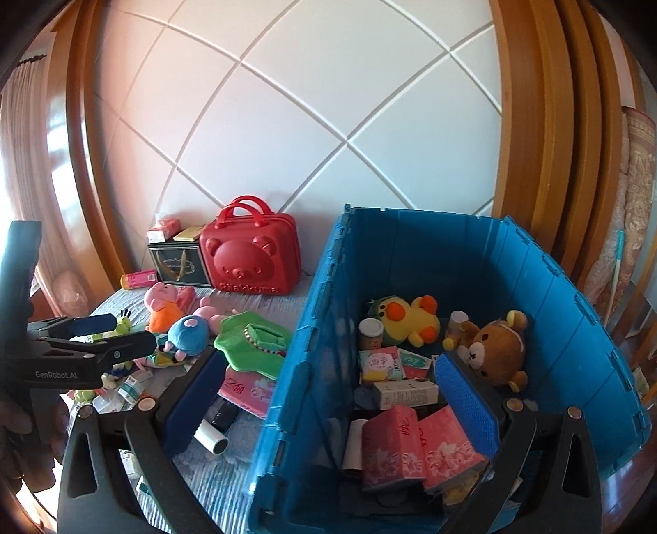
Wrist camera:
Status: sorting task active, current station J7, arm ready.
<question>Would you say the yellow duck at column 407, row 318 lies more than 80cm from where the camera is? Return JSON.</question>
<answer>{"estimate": false}</answer>
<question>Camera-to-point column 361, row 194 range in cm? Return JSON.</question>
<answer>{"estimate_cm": 71.1}</answer>
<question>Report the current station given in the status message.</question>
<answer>The current station is J7.</answer>
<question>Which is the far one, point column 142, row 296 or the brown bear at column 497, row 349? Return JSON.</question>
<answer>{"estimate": "point column 142, row 296"}</answer>
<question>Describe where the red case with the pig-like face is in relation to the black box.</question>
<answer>The red case is next to the black box, just to its right.</answer>
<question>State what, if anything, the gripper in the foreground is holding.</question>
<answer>The gripper's jaws are open and it isn't holding anything.</answer>
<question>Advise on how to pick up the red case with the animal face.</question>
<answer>Grasp it by the handle on top and lift it straight up, keeping it level.</answer>
